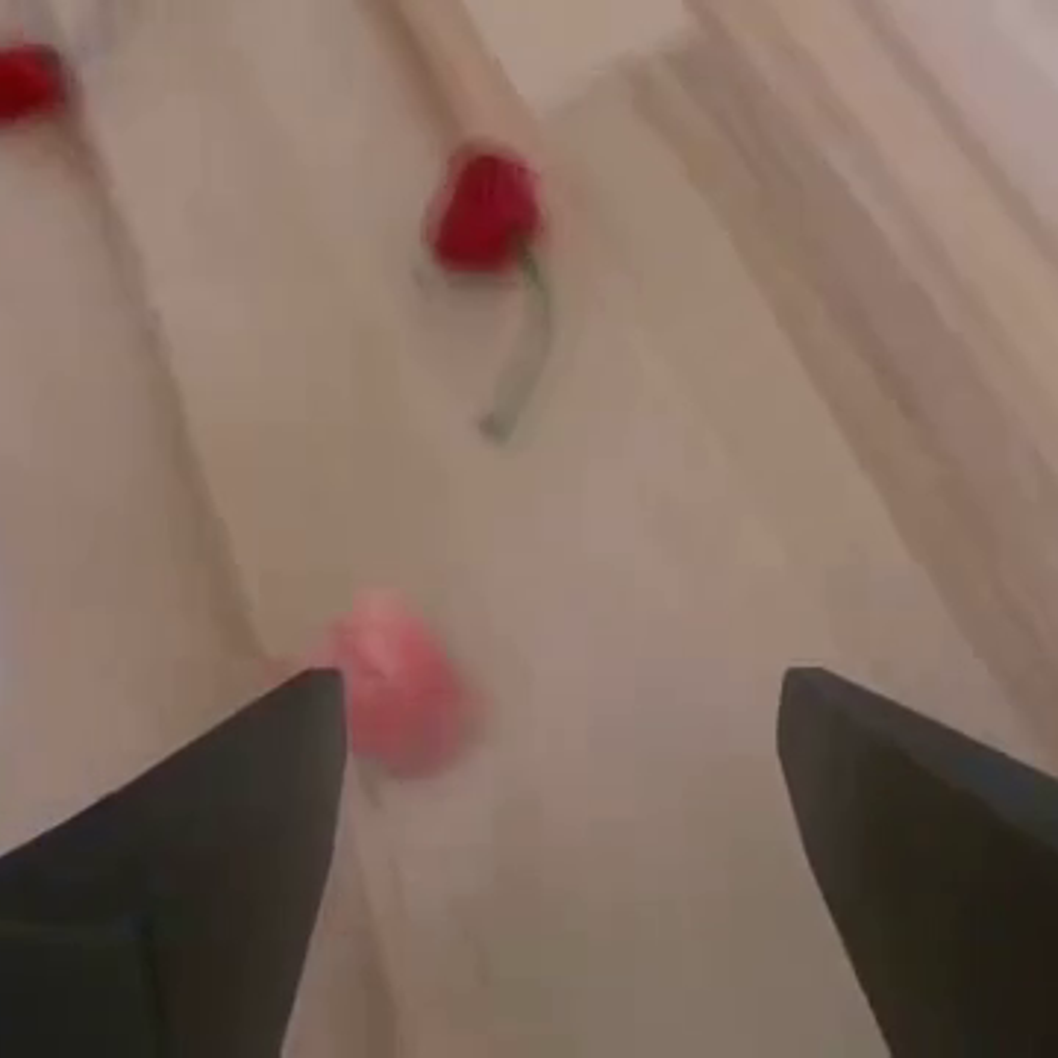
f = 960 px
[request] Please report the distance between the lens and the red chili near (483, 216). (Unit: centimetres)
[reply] around 17.9 centimetres
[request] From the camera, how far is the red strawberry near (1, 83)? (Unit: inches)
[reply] around 8.9 inches
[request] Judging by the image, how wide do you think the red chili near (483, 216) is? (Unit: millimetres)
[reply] around 21 millimetres
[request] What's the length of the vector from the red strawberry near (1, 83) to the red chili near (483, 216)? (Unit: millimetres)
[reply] around 133 millimetres
